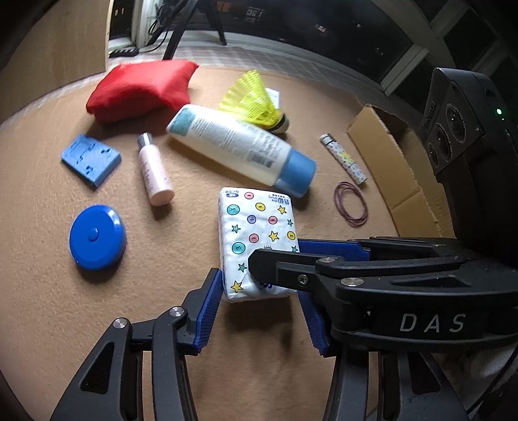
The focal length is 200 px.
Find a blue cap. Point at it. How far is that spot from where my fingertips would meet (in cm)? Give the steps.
Where the fingertips would meet: pixel (259, 271), depth ~ 13.1 cm
Blue cap: pixel (298, 173), depth ~ 16.8 cm
Forward = object depth - fingertip depth = 16.8 - 13.1 = 3.7 cm
Right of the fingertips ~ 3.4 cm
Down from the fingertips ~ -7.6 cm
Total distance = sqrt(forward**2 + right**2 + down**2) = sqrt(3.7**2 + 3.4**2 + (-7.6)**2) = 9.1 cm
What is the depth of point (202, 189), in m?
0.160
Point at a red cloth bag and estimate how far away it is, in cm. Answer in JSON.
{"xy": [139, 87], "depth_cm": 13.0}
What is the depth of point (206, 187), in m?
0.162
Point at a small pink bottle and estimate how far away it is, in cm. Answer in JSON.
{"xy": [154, 171], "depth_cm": 13.2}
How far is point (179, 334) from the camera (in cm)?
6.6
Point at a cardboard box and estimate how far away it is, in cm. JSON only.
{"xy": [398, 175], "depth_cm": 20.8}
